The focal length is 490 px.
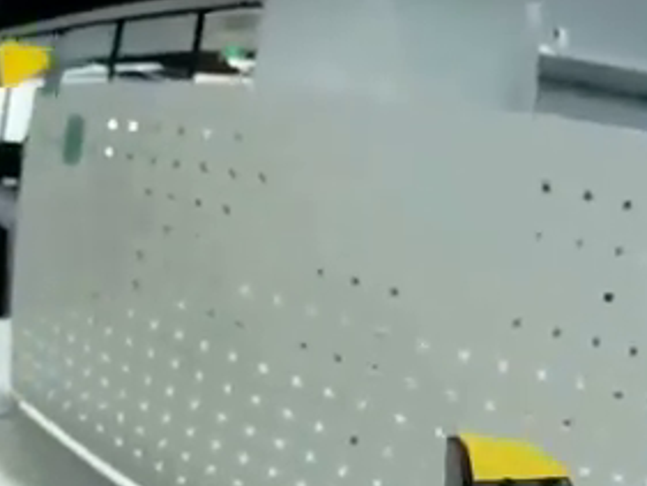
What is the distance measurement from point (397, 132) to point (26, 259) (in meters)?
0.393

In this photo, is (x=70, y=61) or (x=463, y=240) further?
(x=70, y=61)

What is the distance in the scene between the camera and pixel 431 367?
287 millimetres

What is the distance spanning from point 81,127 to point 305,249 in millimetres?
245

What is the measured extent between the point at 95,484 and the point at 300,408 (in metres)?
0.232

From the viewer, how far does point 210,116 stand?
33.9 centimetres

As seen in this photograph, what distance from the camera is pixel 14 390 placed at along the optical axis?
1.534ft

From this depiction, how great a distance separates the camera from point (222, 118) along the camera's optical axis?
335 millimetres

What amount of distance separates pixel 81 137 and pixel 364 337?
0.995 ft

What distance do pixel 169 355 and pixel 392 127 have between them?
9.43 inches

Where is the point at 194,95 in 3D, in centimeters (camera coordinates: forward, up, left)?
(34.4, 11.0, 9.4)

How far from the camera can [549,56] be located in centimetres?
190.0

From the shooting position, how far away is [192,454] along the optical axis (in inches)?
14.23

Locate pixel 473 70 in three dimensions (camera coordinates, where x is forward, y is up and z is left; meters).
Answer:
(2.582, 0.950, -0.891)

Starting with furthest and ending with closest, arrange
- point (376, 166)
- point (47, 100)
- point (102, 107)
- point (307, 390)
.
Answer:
point (47, 100) > point (102, 107) > point (307, 390) > point (376, 166)

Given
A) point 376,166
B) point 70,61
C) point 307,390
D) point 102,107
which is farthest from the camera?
point 70,61

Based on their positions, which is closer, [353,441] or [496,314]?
[496,314]

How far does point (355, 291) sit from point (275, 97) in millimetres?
138

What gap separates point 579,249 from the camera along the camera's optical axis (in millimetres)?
250

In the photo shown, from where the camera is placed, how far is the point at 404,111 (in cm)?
28.5

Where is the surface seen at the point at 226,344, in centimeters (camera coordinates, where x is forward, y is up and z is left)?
(34.3, -7.4, 6.8)

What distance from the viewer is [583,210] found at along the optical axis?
0.813ft

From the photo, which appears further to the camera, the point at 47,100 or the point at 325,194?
the point at 47,100
